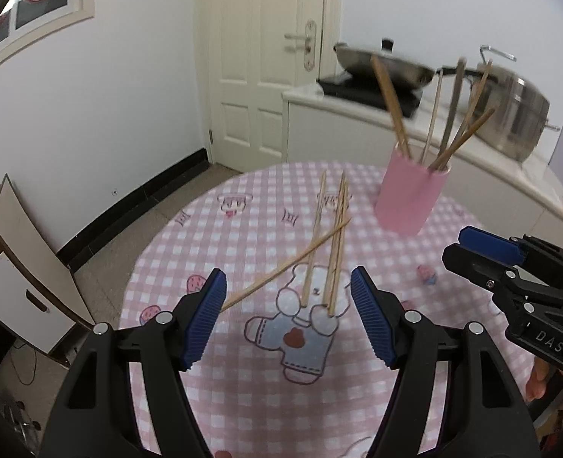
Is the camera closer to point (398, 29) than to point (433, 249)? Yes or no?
No
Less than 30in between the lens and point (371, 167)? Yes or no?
Yes
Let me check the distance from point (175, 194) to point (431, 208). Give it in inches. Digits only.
60.7
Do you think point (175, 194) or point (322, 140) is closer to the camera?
point (322, 140)
